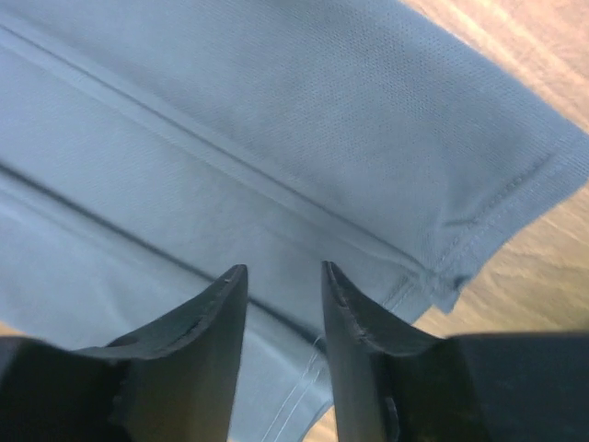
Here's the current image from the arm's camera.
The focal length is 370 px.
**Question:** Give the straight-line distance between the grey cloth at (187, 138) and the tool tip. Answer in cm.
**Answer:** 7.8 centimeters.

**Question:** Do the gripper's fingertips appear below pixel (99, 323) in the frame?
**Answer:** No.

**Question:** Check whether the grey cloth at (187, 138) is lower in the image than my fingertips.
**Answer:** No.

